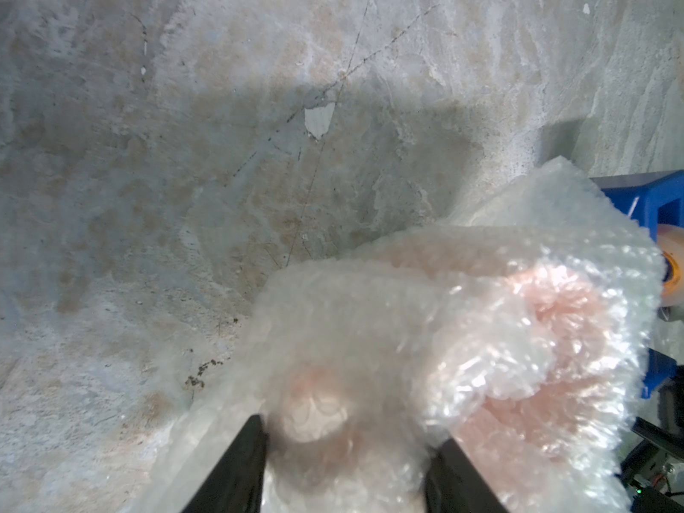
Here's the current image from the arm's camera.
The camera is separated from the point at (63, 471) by 12.8 centimetres.
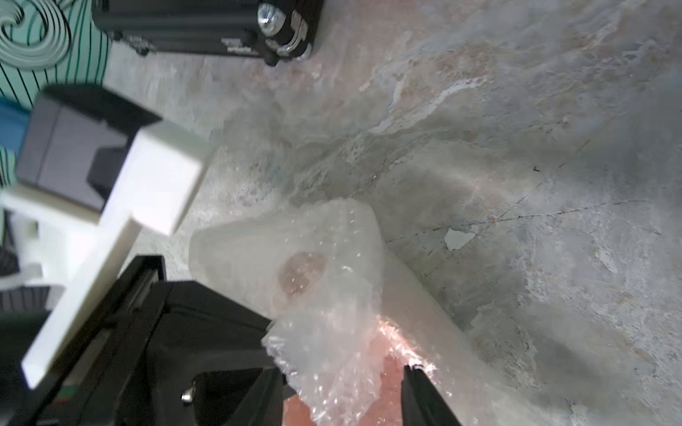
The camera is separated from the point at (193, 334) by 12.2 centimetres.
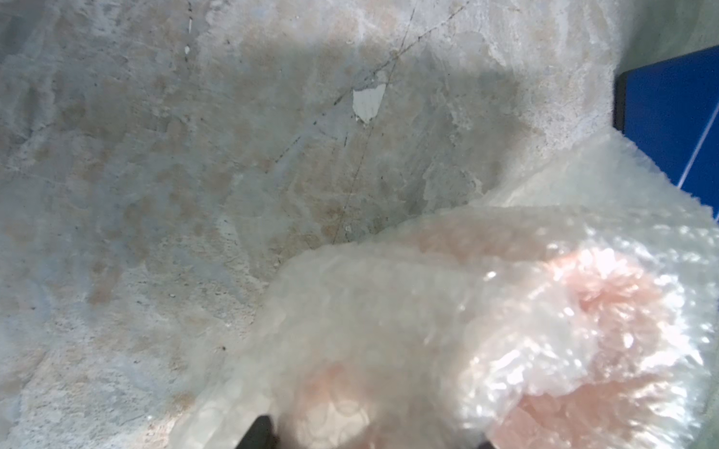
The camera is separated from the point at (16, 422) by 12.3 centimetres.
